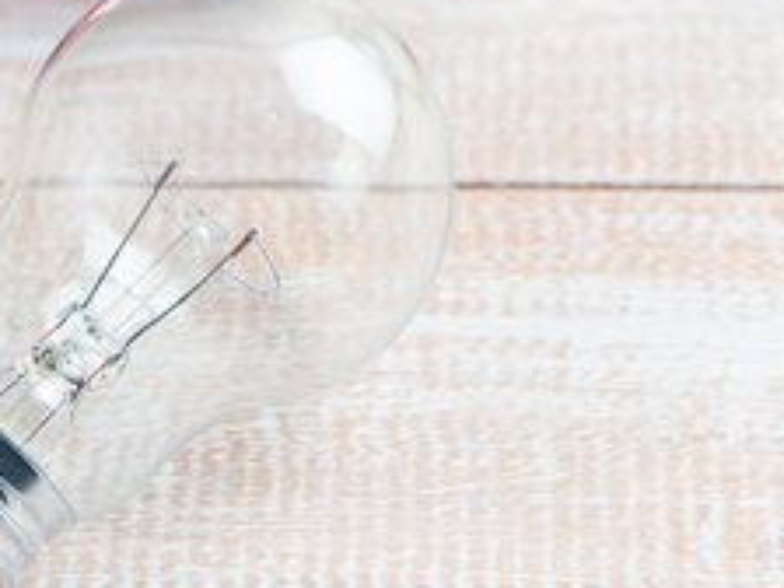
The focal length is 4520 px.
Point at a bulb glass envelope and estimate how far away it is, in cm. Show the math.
Location: (201, 225)
Endpoints: (12, 435), (376, 22)
Apparent size = sqrt((376 - 12)^2 + (435 - 22)^2) = 551 px
Real size: about 7.7 cm
Depth = focal length * real size / apparent size = 4520 * 7.7 / 551 = 63.2 cm
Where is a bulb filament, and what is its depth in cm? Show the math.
Location: (103, 316)
Endpoints: (1, 421), (215, 225)
Apparent size = sqrt((215 - 1)^2 + (421 - 225)^2) = 290 px
Real size: about 4.0 cm
Depth = focal length * real size / apparent size = 4520 * 4.0 / 290 = 62.3 cm
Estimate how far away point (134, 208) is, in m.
0.639
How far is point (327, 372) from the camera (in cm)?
64.0
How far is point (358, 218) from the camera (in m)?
0.631
